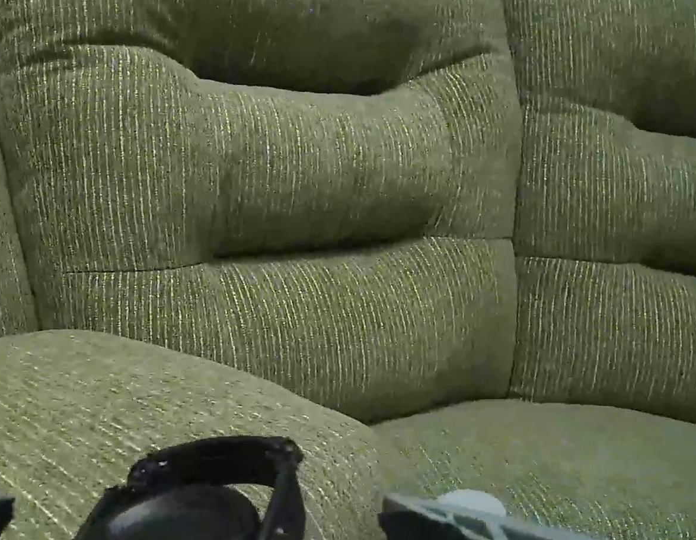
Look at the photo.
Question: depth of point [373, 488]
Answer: 30.8 centimetres

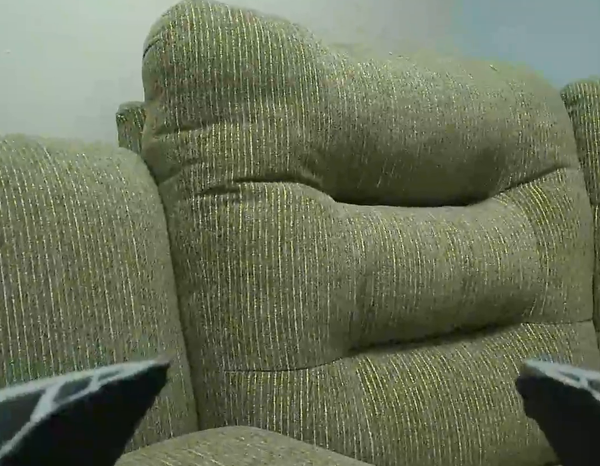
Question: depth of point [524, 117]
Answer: 86.6 centimetres

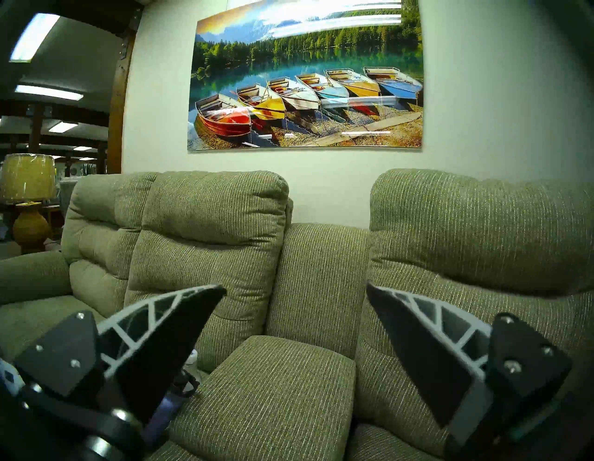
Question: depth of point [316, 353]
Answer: 56.2 centimetres

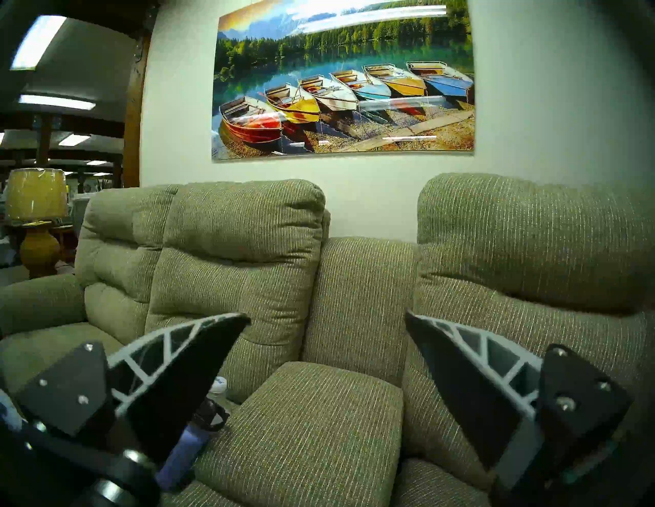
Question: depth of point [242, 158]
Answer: 118.2 centimetres

